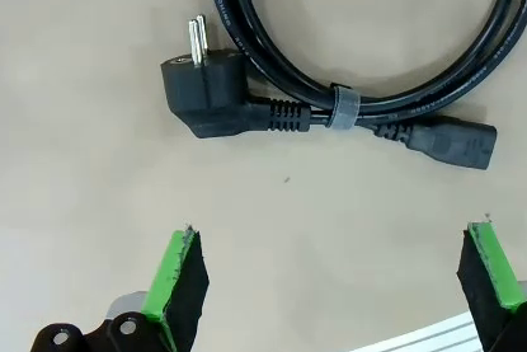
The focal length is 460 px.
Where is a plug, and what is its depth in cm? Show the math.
Pixel: (208, 95)
Endpoints: (196, 136), (246, 79)
Size in pixels = √((246 - 196)² + (136 - 79)²) = 76 px
Real size ≈ 3.4 cm
Depth = focal length × real size / size in pixels = 460 × 3.4 / 76 = 20.6 cm
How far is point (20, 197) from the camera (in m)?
0.231
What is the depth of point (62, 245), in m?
0.248
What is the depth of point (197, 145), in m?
0.228
